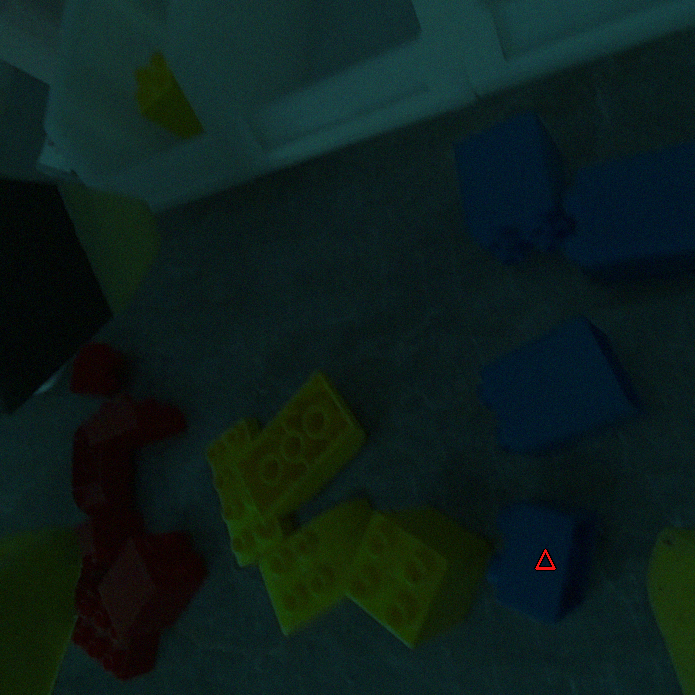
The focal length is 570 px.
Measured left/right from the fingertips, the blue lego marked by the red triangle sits 2.1 inches right.
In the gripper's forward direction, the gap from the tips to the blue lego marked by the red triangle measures 2.1 inches.
